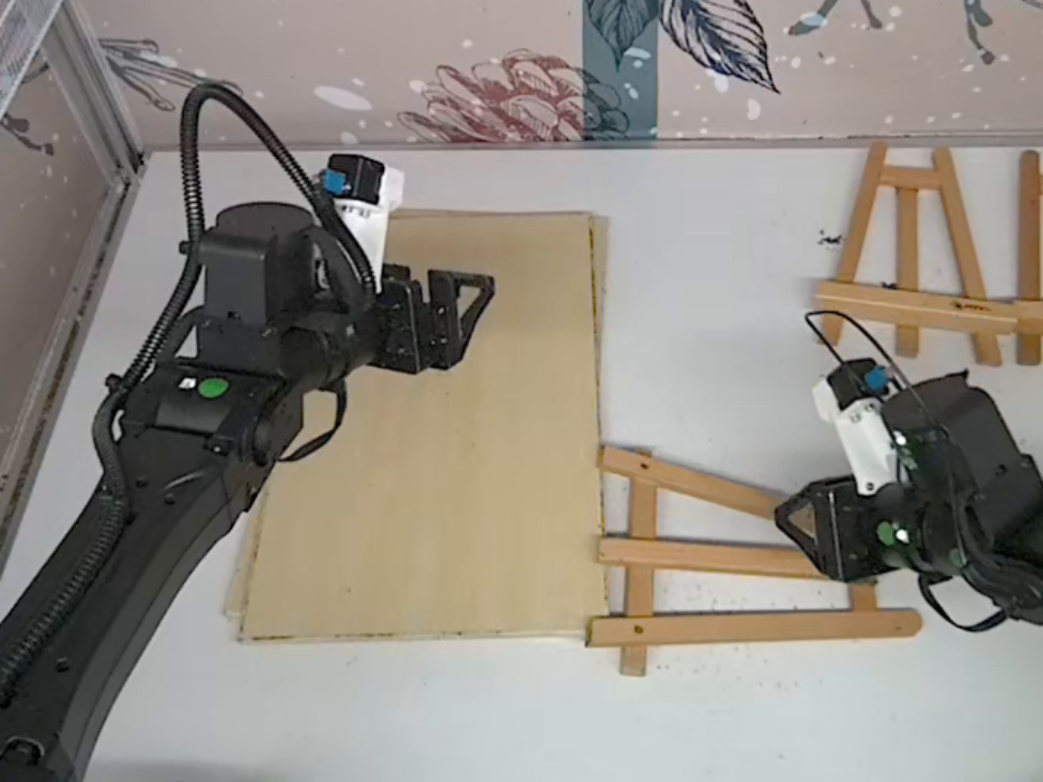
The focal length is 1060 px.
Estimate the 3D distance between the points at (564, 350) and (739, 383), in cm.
17.2
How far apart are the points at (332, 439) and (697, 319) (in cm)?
47.1
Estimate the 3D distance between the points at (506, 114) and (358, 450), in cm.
45.7
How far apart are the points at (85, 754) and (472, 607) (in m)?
0.44
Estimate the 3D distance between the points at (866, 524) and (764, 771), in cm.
24.0
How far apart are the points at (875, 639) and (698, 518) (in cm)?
17.3
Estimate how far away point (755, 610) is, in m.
0.89
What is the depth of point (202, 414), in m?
0.57
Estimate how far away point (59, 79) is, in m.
1.15
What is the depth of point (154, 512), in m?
0.52
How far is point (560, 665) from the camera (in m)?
0.86
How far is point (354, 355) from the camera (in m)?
0.69
